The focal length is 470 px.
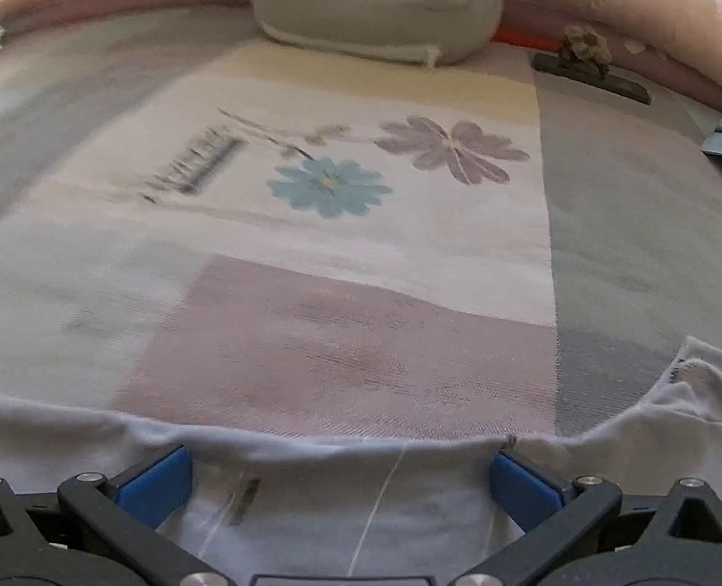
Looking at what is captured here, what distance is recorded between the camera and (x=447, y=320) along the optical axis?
20.4cm

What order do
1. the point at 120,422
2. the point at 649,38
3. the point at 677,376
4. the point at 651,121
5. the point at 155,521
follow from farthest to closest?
the point at 649,38 > the point at 651,121 > the point at 677,376 > the point at 120,422 > the point at 155,521

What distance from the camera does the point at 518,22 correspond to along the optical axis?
58.4 centimetres

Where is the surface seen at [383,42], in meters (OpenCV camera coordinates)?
(0.026, -0.273, 0.454)

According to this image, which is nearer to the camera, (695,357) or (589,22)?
(695,357)

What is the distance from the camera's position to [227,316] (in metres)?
0.198

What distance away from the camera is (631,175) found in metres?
0.325

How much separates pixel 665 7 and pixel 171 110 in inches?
27.24

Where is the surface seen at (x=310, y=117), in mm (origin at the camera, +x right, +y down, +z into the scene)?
(-38, -139, 348)

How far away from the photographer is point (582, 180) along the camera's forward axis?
30.7 cm

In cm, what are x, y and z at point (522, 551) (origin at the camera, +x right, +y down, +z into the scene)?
(2.6, 4.0, 6.2)

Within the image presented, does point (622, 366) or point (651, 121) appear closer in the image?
point (622, 366)

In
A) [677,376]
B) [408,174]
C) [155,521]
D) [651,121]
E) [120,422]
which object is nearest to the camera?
[155,521]

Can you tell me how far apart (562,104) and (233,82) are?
0.323 metres

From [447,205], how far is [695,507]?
0.221 m

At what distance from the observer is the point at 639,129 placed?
0.405m

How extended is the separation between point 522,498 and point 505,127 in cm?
32.6

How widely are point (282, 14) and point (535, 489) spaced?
1.812 feet

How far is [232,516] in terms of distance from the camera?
0.130m

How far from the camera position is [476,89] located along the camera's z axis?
16.52 inches

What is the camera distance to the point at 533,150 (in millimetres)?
333

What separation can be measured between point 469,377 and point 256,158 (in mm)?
203

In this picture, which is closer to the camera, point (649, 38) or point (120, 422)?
point (120, 422)
